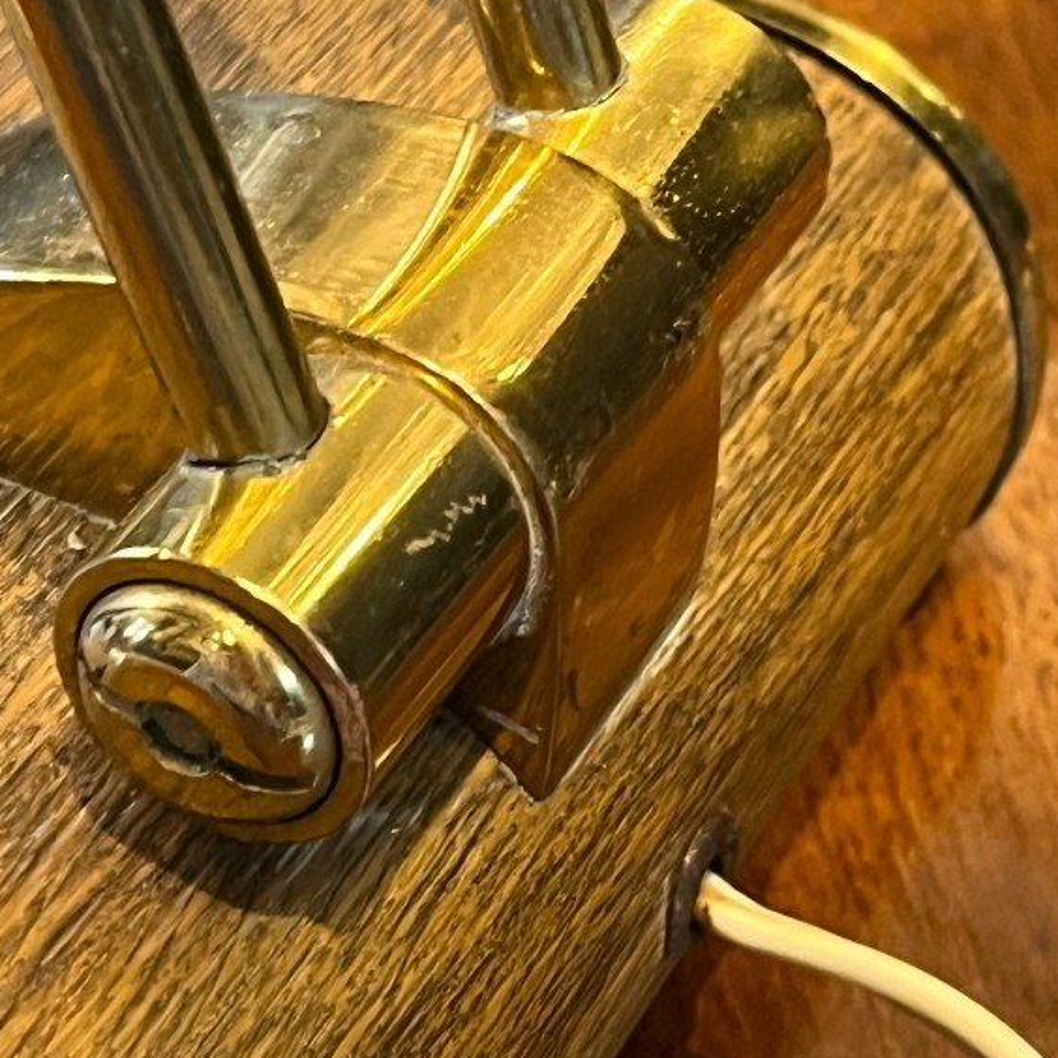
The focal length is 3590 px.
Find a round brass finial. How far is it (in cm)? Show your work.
Location: (201, 704)
Opposite edges: (85, 612), (323, 796)
Span in pixels = √((323 - 85)² + (796 - 612)²) = 301 px
Actual span ≈ 1.9 cm
Depth = focal length · actual span / span in pixels = 3590 · 1.9 / 301 = 22.7 cm
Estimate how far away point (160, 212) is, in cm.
21.3
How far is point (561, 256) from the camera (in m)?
0.237
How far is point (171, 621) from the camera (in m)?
0.223
